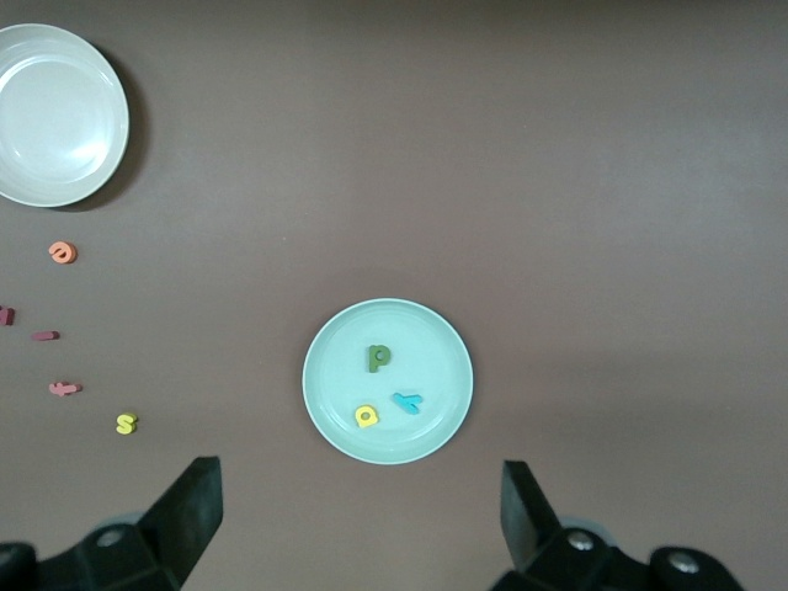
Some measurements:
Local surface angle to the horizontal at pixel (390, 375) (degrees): 1
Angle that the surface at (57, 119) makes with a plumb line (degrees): 89
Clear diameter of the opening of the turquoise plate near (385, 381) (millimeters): 187
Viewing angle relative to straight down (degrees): 5
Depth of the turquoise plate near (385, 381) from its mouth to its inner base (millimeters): 17
